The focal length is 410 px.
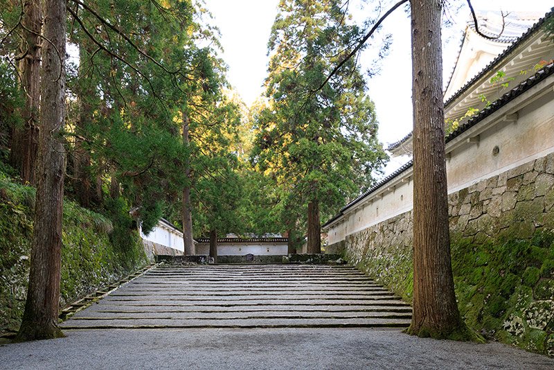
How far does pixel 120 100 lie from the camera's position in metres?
10.3

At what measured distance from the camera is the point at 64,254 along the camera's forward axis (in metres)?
8.07

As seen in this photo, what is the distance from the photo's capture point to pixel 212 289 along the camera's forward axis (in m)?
10.2

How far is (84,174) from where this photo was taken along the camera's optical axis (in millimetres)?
10930

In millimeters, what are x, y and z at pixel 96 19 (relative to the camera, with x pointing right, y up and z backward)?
(-4118, 3770, -9305)

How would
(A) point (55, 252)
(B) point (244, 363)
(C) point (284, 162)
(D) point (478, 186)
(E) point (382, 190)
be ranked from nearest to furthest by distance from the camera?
(B) point (244, 363), (A) point (55, 252), (D) point (478, 186), (E) point (382, 190), (C) point (284, 162)

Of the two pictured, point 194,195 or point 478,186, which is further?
point 194,195

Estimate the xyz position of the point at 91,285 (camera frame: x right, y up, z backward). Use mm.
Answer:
(-4145, -2246, -9086)

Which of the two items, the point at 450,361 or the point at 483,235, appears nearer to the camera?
the point at 450,361

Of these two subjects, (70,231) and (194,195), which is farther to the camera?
(194,195)

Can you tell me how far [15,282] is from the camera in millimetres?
6328

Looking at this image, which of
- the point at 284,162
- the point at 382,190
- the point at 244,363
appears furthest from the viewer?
the point at 284,162

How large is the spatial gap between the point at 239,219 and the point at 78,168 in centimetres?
843

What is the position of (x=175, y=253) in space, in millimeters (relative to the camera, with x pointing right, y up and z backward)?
(-5266, -3576, -21156)

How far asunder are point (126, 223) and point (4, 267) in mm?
5869

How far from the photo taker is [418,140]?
602 cm

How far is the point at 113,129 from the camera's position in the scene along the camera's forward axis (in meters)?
7.72

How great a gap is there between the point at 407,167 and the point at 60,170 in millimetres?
7168

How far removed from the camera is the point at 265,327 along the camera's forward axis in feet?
22.6

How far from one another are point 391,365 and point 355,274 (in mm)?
8164

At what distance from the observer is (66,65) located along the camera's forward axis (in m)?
9.52

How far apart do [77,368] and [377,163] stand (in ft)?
41.2

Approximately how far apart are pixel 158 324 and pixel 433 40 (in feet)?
21.0
